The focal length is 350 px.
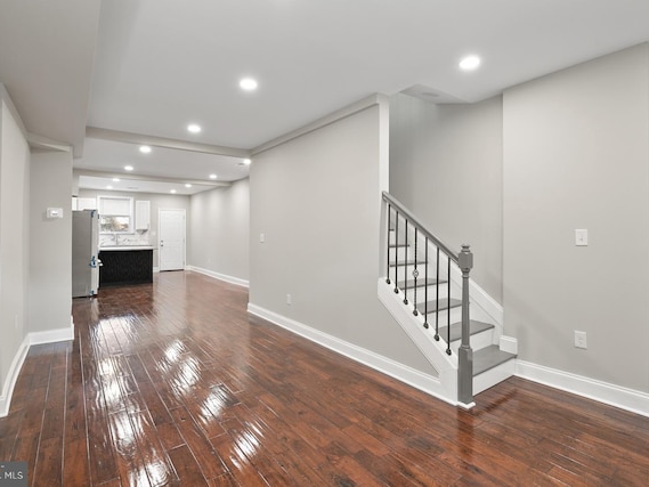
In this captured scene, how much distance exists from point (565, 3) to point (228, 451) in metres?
3.15

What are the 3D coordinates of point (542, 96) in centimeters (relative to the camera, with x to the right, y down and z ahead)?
(180, -122, 294)

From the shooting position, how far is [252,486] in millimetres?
1681

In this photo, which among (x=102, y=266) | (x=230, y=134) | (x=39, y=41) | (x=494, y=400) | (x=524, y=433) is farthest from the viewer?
(x=102, y=266)

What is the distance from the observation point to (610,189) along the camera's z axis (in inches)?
102

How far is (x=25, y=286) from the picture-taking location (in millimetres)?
3605

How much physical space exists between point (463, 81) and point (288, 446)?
3076 mm

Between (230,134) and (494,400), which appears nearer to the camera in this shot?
(494,400)

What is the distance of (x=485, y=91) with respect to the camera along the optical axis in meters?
3.24

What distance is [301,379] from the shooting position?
9.72ft

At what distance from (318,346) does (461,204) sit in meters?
2.16

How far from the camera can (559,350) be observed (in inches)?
112

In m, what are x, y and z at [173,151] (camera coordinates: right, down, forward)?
(-2.30, -1.41, 5.22)

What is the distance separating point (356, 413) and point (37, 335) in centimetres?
375

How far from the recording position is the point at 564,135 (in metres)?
2.83

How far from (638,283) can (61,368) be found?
4.72 metres

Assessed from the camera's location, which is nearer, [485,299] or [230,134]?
[485,299]

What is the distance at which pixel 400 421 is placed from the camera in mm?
2303

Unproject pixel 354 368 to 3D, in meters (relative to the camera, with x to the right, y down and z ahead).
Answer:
(0.27, 1.16, 3.23)

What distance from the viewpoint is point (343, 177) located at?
365cm

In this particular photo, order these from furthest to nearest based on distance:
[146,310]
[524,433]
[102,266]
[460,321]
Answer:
1. [102,266]
2. [146,310]
3. [460,321]
4. [524,433]

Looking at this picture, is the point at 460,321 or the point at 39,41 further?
the point at 460,321

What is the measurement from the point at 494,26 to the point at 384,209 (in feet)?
5.13
